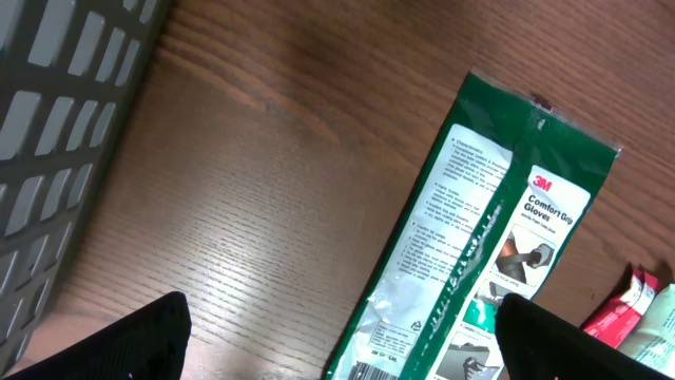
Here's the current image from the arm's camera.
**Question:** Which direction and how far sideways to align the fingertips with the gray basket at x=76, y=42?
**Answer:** About 10.4 cm to the left.

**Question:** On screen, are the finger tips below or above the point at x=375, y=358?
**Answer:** In the 2D image, the finger tips are above the point at x=375, y=358.

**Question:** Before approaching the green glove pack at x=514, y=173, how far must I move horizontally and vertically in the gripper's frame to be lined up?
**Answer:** It's 13.0 cm to the right and 2.7 cm down in the gripper's frame.

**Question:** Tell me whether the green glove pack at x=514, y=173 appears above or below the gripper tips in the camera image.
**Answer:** In the camera image, the green glove pack at x=514, y=173 is above the gripper tips.

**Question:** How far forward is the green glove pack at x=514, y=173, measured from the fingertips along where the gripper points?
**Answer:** About 16.2 cm along the axis.

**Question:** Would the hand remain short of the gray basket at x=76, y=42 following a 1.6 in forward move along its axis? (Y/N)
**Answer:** Y

